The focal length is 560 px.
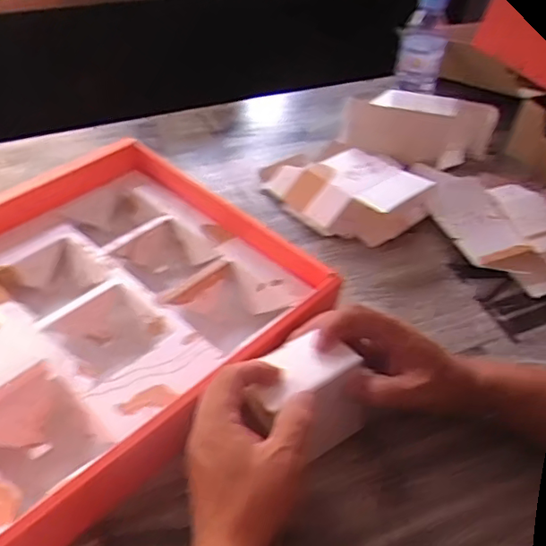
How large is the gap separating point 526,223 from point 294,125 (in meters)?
0.37

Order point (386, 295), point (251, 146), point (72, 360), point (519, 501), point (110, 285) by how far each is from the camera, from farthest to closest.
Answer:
point (251, 146) → point (386, 295) → point (110, 285) → point (72, 360) → point (519, 501)

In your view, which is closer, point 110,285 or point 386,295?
point 110,285

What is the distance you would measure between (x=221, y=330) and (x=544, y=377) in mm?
301

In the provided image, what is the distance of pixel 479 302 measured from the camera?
0.60 metres

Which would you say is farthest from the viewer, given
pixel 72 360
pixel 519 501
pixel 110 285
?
pixel 110 285

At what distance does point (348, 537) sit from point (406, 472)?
0.08 meters

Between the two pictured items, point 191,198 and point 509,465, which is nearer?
point 509,465

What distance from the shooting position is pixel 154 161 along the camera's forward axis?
2.183 ft

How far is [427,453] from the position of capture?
0.49 m

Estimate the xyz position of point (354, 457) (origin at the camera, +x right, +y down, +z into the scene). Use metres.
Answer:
(0.069, 0.156, 0.478)

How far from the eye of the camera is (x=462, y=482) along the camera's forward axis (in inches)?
18.42

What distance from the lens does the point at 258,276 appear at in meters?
0.56

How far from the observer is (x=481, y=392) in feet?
1.49

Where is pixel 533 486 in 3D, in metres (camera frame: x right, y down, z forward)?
(0.211, 0.173, 0.456)

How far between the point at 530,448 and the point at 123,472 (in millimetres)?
333

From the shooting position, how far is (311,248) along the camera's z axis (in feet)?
2.16

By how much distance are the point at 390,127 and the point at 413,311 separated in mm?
275

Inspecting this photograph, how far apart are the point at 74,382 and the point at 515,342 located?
42.3 cm

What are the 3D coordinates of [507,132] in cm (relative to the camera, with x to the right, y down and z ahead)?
(32.4, -19.5, 78.0)

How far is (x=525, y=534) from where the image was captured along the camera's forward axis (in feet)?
1.42

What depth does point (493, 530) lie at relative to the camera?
43.7 centimetres

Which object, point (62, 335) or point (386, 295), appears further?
point (386, 295)
